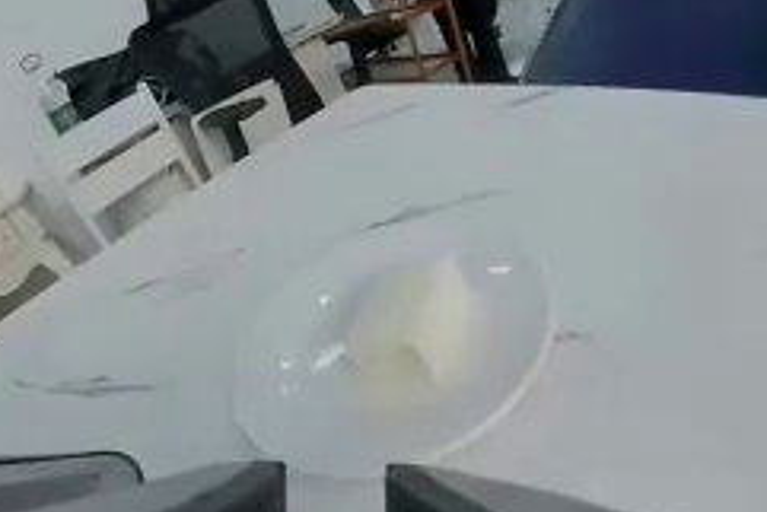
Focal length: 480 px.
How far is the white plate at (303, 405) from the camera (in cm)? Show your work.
Actual size ≈ 15.3 cm
Opposite edges: (242, 425), (543, 274)
Size in pixels = √((543 − 242)² + (425 − 274)²) = 337 px
Distance = focal length × actual size ÷ size in pixels = 480 × 15.3 ÷ 337 = 21.8 cm
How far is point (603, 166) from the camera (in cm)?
25.8
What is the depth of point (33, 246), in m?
1.385
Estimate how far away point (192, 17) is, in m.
1.391
